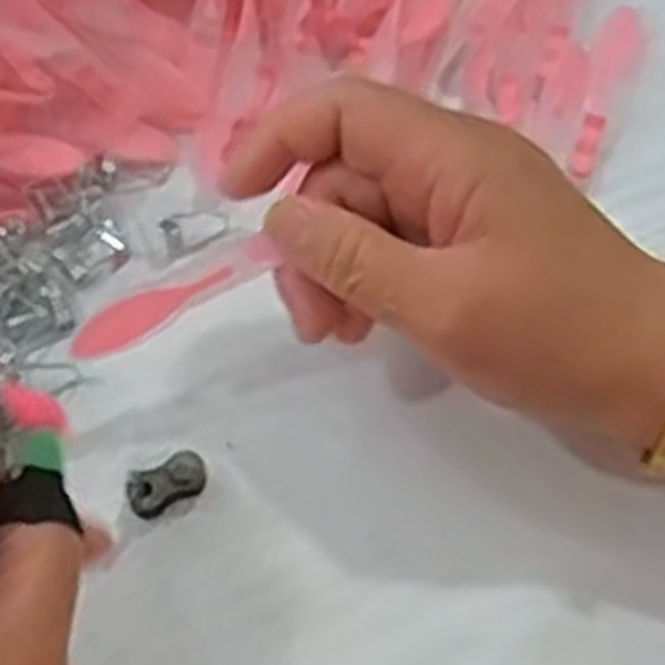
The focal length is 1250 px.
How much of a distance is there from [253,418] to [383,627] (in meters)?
0.07

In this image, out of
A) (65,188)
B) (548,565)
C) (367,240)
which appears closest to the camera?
(367,240)

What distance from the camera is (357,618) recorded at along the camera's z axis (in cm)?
34.7

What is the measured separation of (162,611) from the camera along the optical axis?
1.135ft

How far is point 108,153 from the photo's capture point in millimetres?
412

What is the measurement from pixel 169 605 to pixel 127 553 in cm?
2.0

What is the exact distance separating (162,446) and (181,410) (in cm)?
1.3

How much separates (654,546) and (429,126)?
136 millimetres

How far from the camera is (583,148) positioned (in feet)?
1.35

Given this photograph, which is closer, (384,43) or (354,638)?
(354,638)

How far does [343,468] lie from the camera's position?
367mm

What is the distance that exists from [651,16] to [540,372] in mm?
190

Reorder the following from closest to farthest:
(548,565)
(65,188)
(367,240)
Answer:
(367,240) → (548,565) → (65,188)

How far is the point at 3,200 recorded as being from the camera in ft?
1.29

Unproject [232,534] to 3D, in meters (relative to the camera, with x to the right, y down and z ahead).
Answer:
(-0.029, 0.058, 0.358)

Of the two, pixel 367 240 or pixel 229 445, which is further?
pixel 229 445

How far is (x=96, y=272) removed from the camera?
1.301 feet

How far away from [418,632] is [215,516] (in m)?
0.07

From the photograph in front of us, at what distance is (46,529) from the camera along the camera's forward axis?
281 mm

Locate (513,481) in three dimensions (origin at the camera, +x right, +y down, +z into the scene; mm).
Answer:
(52, 43, 364)

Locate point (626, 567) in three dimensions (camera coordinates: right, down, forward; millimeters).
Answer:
(81, 65, 354)

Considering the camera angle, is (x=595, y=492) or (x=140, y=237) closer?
(x=595, y=492)

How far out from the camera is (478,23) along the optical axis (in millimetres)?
421
